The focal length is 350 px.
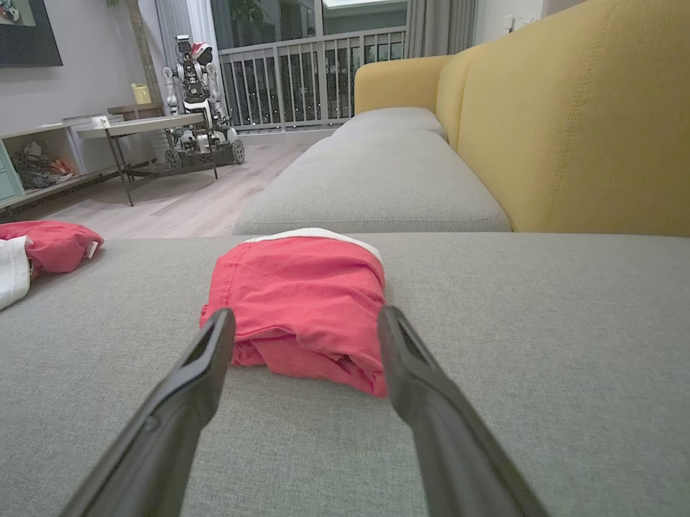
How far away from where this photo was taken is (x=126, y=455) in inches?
2.16

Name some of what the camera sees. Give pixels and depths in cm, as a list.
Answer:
- folded garment (300, 288): 27.9 cm

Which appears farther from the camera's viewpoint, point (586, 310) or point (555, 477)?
point (586, 310)

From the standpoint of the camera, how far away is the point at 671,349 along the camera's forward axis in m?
0.28

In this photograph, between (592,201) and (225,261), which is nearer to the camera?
(225,261)

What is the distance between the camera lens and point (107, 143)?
252.7cm

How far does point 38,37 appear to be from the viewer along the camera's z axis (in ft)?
7.38

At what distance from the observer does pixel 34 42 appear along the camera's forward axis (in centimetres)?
221.8

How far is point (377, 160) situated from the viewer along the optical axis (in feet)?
3.34

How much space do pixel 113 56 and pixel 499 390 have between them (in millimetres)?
3971

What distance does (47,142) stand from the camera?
7.427 ft

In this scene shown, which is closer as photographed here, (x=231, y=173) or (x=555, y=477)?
(x=555, y=477)

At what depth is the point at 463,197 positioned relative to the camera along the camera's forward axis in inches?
29.41

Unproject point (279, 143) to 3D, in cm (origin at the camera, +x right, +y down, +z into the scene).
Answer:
(-75.8, -131.5, 410.2)

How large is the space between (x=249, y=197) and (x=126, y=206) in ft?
2.69

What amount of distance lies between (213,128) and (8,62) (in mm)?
1410

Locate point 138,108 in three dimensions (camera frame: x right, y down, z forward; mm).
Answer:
(-1713, -1254, 2836)

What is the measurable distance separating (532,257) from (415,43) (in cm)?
372.8
